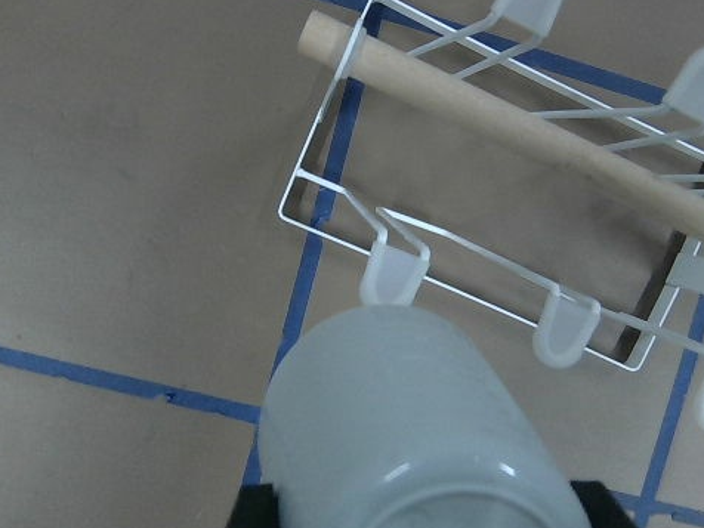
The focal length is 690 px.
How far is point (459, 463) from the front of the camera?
0.12 meters

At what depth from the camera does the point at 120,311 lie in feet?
1.25

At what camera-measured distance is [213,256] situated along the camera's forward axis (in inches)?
15.04

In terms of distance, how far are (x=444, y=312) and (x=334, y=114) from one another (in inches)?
5.03

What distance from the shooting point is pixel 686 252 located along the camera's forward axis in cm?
39.7

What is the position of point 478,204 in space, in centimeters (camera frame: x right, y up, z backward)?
(7.2, 3.4, -38.9)

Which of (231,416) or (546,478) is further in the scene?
(231,416)

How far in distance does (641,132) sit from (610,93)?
2.8 centimetres

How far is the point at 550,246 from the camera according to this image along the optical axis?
39.4cm

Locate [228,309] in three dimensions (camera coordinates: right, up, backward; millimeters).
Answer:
(-69, -26, -386)

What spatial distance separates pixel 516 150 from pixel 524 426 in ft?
0.33

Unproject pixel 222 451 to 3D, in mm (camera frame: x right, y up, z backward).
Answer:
(-74, -107, -394)

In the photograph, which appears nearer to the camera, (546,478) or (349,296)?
(546,478)

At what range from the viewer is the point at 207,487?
15.60 inches

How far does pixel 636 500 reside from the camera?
16.29 inches

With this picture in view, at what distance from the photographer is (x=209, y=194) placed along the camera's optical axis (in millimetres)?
378

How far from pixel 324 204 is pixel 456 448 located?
10.53 inches

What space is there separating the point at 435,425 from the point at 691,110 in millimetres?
165

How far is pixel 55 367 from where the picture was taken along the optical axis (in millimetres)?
383

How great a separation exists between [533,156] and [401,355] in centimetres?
9.4

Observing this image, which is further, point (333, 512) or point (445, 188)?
point (445, 188)
